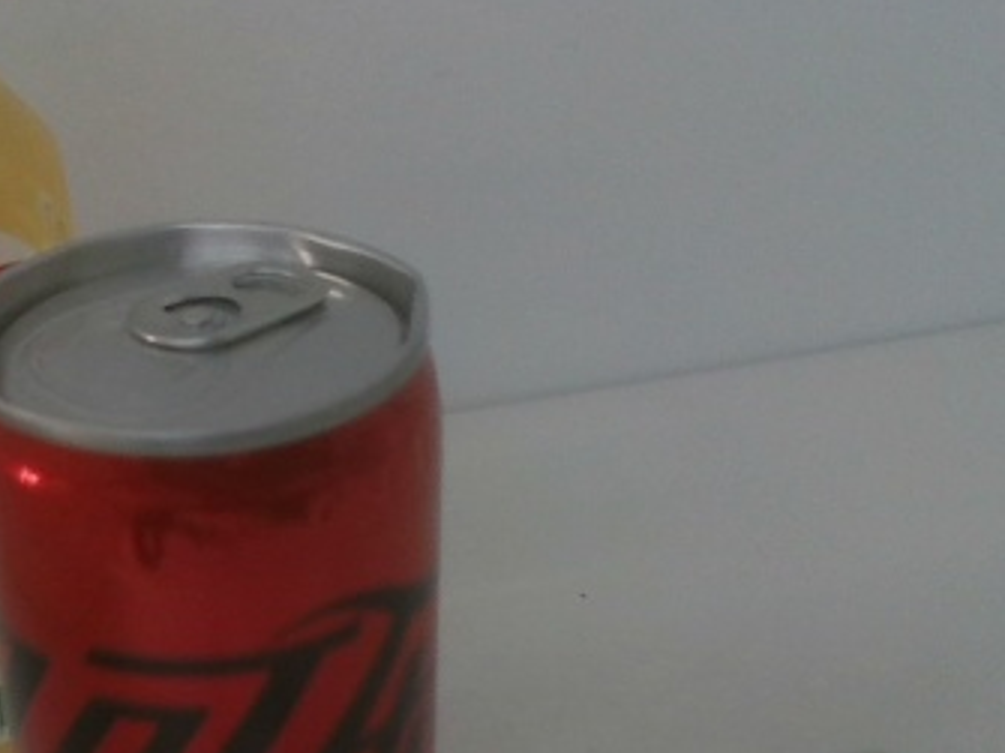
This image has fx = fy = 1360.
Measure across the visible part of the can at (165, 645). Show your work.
Physical span ≈ 5.5 cm
Opposite edges: (4, 645), (436, 645)
Apparent span = 436 - 4 = 432 px
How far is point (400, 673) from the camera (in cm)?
17.0
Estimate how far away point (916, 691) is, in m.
0.34
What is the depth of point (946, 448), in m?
0.44
